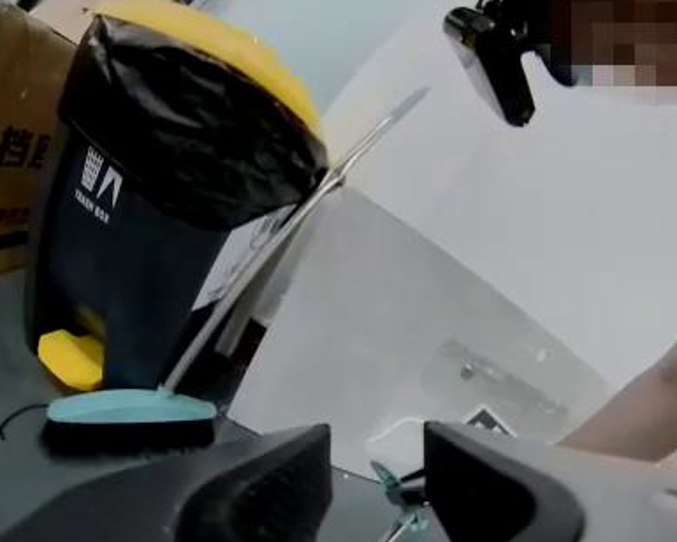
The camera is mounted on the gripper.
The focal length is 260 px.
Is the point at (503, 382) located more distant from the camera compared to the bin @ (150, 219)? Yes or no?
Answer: yes
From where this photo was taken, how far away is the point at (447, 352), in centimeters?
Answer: 43.2
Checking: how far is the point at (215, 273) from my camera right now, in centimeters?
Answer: 34.6
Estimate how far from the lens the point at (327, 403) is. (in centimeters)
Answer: 45.6
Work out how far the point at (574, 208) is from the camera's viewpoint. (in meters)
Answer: 0.577
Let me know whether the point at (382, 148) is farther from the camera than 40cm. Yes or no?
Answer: yes
